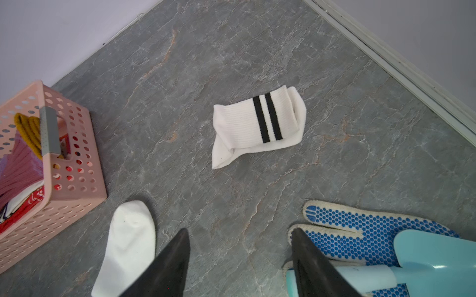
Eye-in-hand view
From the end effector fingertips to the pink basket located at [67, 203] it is 270 mm.
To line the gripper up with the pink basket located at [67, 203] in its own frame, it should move 236 mm left and 81 mm down.
